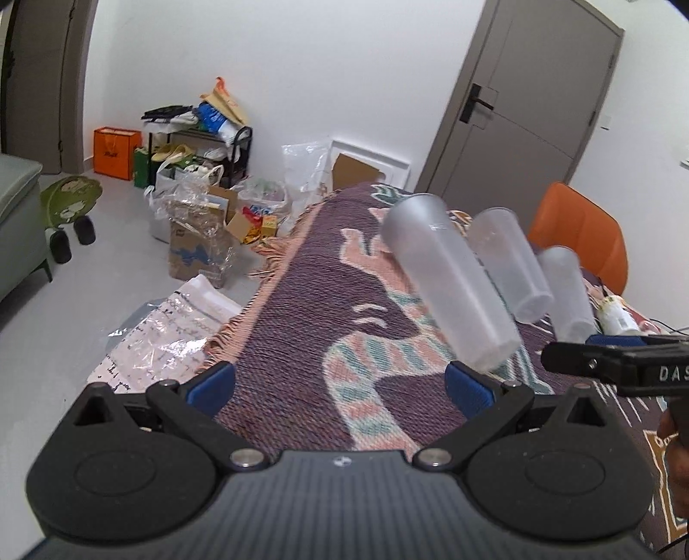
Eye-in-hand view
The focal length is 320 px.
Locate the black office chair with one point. There isn't a black office chair in this view.
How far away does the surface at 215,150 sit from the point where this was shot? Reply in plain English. Its depth is about 151 cm.
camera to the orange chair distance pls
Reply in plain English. I'd estimate 79 cm.
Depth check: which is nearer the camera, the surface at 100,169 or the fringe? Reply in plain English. Should be the fringe.
